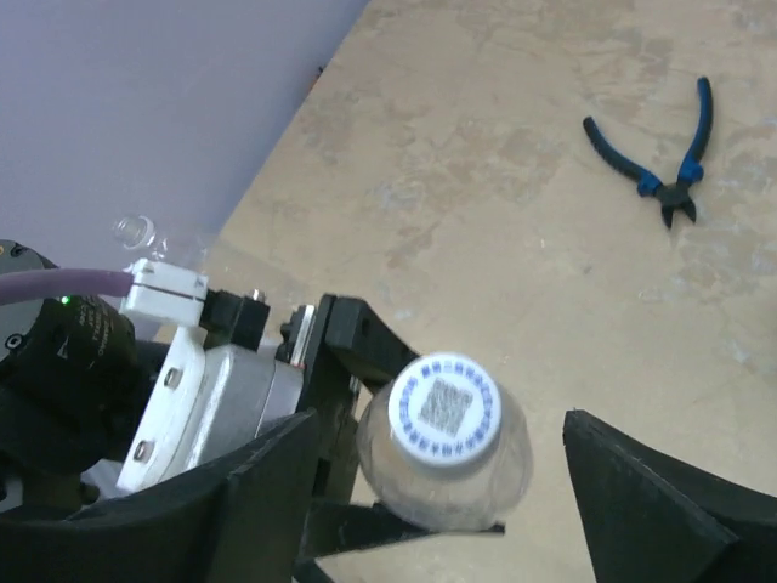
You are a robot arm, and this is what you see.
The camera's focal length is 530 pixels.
Input: Any idea how wide the printed code @ (448, 401) is? Reply in plain English.
Output: Edge to edge, the printed code @ (448, 401) spans 0.4 inches.
